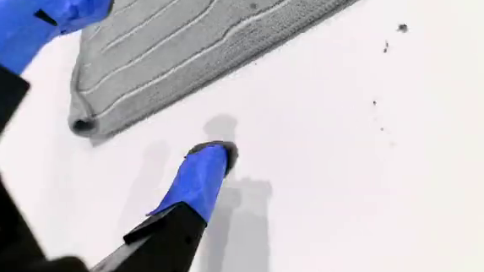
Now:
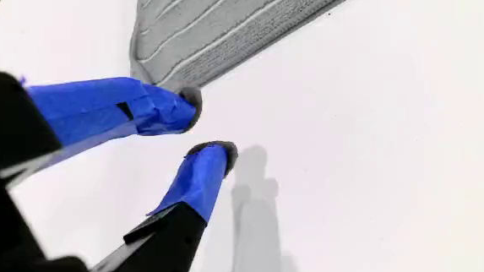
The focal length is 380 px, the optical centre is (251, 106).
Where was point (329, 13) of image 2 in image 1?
[255, 63]
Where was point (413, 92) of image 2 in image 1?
[316, 130]
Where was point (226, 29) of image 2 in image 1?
[166, 69]
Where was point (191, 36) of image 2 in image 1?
[133, 73]
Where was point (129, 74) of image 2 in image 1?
[69, 106]
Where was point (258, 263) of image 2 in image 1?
out of view
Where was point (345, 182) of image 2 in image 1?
[265, 205]
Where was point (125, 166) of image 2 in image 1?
[63, 196]
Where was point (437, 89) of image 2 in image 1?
[333, 128]
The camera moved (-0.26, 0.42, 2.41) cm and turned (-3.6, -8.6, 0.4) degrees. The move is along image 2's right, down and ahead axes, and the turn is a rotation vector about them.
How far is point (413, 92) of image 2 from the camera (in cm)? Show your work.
Match in image 1: (316, 130)
Lens distortion: small
Without the rotation = (316, 130) rotated by (3.6, 8.6, -0.4) degrees = (377, 106)
Disparity in x = 377 - 413 = -36 px
Pixels from centre = 377 - 251 = 126 px
Depth = (focal length × move right - pixels from centre × move ahead) / disparity = (380 × (-0.26) - 126 × 2.41) / (-36) = (-98.8 - 303.66) / (-36) = -402.46 / (-36) = 11.2 cm
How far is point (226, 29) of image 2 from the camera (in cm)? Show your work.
Match in image 1: (166, 69)
Lens distortion: small
Without the rotation = (166, 69) rotated by (3.6, 8.6, -0.4) degrees = (224, 46)
Disparity in y = 46 - 29 = 17 px
Pixels from centre = 46 - 106 = -60 px
Depth = (focal length × move down - pixels from centre × move ahead) / disparity = (380 × 0.42 - (-60) × 2.41) / 17 = (159.6 - (-144.6)) / 17 = 304.2 / 17 = 17.9 cm
